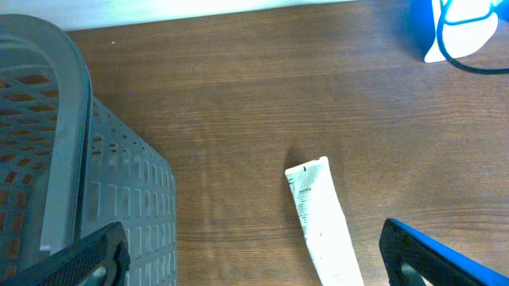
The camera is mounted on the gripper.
the grey basket at column 80, row 165 lateral offset (centimetres)	left by 9.9
the grey basket at column 80, row 165 distance along gripper axis (centimetres)	5.5
